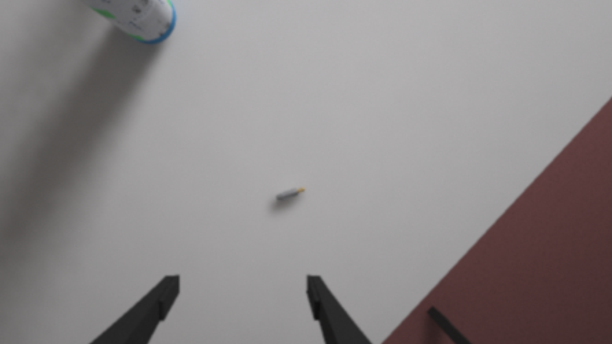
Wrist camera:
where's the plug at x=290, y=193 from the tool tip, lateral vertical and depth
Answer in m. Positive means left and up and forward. [-0.046, 0.005, 0.212]
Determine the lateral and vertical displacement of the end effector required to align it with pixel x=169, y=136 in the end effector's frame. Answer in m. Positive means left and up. [0.113, 0.081]
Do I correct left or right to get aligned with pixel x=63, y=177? left
